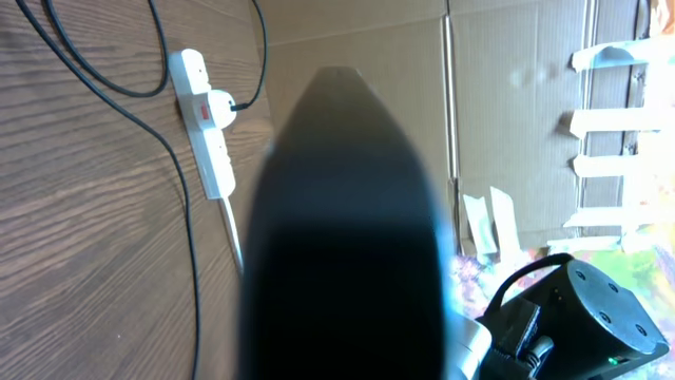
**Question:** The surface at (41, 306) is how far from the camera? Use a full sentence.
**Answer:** The distance from the camera to the surface at (41, 306) is 0.246 m.

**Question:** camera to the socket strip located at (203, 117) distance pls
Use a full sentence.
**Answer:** The camera is separated from the socket strip located at (203, 117) by 0.440 m.

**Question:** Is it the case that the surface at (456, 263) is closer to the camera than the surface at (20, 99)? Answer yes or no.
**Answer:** No

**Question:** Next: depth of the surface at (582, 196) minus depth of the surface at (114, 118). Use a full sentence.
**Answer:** The depth of the surface at (582, 196) minus the depth of the surface at (114, 118) comes out to 0.510 m.

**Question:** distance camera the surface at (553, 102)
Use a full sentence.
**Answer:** The surface at (553, 102) has a depth from the camera of 0.786 m.

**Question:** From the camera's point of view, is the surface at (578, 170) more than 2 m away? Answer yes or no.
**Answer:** No

